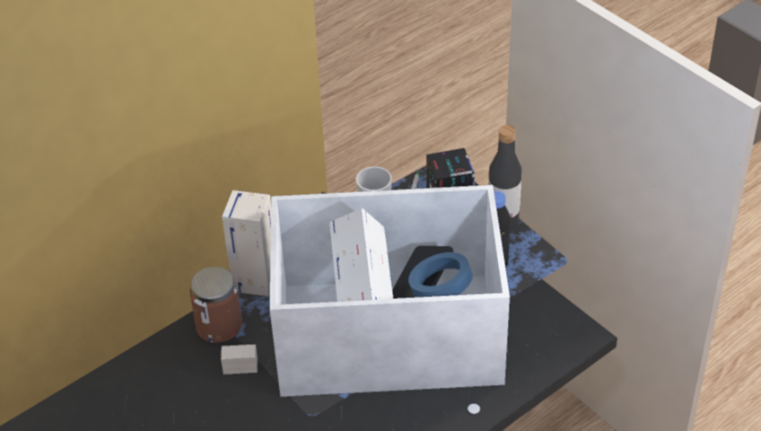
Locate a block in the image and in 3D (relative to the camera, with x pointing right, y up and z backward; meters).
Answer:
(239, 359), at (-0.240, -0.245, -2.388)

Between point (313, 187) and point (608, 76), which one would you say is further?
point (313, 187)

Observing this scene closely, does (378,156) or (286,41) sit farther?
(378,156)

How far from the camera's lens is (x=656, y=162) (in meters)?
2.561

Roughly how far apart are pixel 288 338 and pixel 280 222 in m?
0.252

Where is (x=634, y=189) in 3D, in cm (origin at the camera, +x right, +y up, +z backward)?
(48.0, 4.8, -265.0)

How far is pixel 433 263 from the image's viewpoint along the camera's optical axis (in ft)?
7.803

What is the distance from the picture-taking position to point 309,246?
97.80 inches

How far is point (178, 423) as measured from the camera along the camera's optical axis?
2.342 m

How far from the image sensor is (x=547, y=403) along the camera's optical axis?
3179 millimetres

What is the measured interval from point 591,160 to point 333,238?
24.25 inches

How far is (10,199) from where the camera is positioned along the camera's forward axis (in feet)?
8.244

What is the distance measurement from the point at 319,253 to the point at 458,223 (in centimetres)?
25.3

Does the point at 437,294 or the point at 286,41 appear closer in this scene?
the point at 437,294

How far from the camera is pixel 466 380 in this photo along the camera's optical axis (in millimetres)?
2368

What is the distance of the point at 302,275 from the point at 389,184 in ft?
0.762

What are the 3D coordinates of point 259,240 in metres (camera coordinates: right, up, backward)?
(-0.210, -0.043, -2.439)

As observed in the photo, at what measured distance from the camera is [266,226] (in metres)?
2.461
